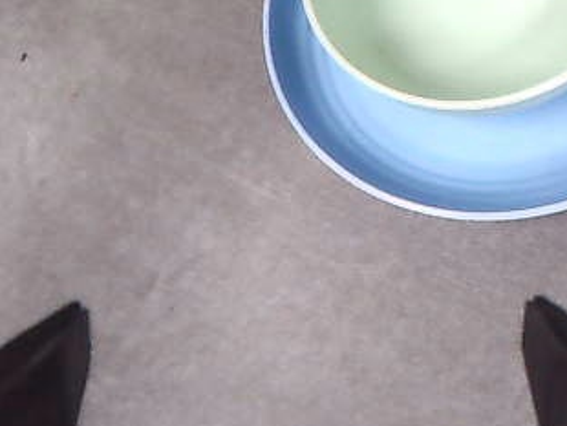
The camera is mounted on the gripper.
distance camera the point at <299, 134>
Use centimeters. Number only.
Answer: 37.4
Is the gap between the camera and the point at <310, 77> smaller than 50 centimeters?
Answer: Yes.
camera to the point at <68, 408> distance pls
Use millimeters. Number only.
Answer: 116
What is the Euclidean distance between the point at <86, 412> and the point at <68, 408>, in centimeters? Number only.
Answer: 27.0
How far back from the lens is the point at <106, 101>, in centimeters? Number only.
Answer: 41.2
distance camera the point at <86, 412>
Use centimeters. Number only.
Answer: 37.4
